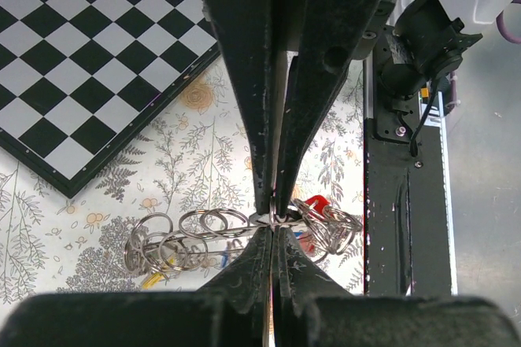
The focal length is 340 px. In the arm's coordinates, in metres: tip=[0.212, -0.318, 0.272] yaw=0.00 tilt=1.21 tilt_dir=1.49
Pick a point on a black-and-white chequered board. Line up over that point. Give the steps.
Black-and-white chequered board: at (68, 68)
Where the gripper would land: (233, 279)
Offset right in the picture ≈ -0.205 m
Offset up in the picture ≈ 0.232 m
Picture right, in the arm's axes = (cos(yaw), sin(yaw)) = (cos(0.00), sin(0.00)) = (1.000, 0.000)
Picture up, in the arm's axes = (-sin(yaw), cos(yaw)) = (0.000, 1.000)
Move = offset right × picture right + offset up × picture up = -0.205 × (1.000, 0.000) + 0.232 × (0.000, 1.000) = (-0.205, 0.232) m
Target = tip + move = (0.212, -0.318) + (-0.205, 0.232) = (0.007, -0.086) m
Length of the move = √((-0.205)² + 0.232²) = 0.310 m
Lined up before moving (within 0.02 m)? 0.310 ≥ 0.02, so no
